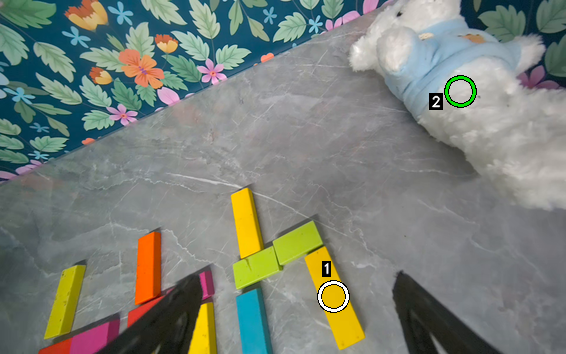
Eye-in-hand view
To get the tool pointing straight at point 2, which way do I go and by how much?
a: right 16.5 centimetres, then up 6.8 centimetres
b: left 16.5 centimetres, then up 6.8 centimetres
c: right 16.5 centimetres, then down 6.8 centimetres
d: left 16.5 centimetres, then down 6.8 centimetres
a
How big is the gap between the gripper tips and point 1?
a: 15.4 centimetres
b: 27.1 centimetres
a
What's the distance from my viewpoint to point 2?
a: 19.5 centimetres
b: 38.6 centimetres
a
